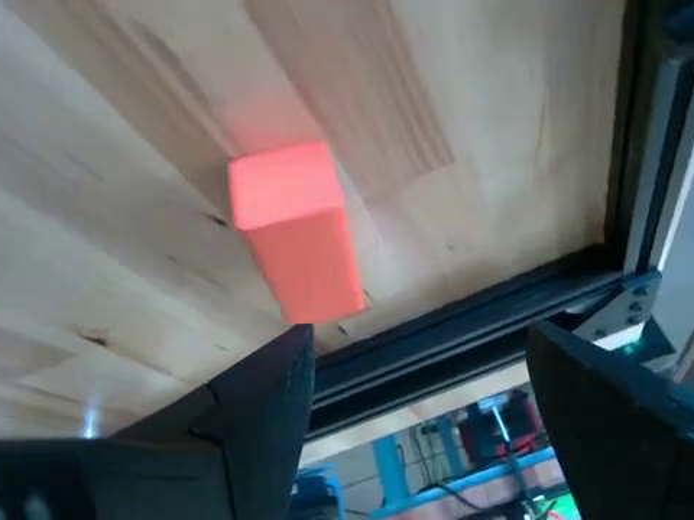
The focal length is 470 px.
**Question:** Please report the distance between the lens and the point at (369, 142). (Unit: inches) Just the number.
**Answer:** 6.1

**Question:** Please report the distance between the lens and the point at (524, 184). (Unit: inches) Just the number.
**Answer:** 7.4

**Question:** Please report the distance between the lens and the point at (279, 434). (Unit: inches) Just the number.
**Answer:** 3.2

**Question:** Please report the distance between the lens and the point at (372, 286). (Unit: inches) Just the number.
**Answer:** 8.8

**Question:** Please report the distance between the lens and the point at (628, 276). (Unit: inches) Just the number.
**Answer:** 9.1

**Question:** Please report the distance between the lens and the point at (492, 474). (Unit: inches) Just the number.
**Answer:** 45.3

